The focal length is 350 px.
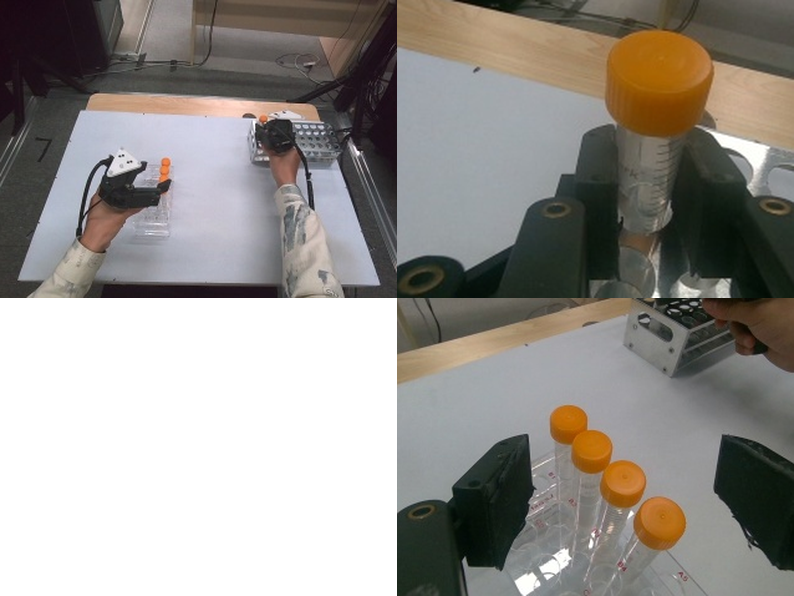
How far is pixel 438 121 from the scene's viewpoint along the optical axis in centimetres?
23.0

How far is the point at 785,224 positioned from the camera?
0.220ft

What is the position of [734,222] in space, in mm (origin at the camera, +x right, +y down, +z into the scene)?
(32, 17, 78)

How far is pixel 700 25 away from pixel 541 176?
1527 mm

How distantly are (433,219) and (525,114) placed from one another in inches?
3.32

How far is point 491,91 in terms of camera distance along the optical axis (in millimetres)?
248

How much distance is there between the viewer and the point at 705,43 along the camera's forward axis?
1.453 meters

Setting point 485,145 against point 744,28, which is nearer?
point 485,145

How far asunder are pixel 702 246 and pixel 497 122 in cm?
17.7

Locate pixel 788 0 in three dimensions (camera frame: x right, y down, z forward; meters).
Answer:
(0.953, -0.731, 1.696)

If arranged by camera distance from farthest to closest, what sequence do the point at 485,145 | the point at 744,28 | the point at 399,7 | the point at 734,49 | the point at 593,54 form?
the point at 744,28 → the point at 734,49 → the point at 399,7 → the point at 593,54 → the point at 485,145

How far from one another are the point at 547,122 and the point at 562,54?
0.332ft

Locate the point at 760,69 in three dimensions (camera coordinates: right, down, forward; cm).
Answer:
(65.2, -31.4, 135.8)

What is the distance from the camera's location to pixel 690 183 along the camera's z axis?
8.4cm

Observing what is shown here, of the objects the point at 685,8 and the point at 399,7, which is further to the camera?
the point at 685,8

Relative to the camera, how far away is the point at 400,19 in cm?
33.9

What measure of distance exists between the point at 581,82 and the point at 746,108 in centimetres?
13.0

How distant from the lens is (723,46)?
56.87 inches

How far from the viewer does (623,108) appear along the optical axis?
0.062m

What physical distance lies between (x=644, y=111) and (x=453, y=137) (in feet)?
0.616

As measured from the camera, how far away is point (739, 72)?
0.964ft

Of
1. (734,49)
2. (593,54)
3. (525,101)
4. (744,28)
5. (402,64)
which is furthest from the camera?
(744,28)

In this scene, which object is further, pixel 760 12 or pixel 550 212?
pixel 760 12
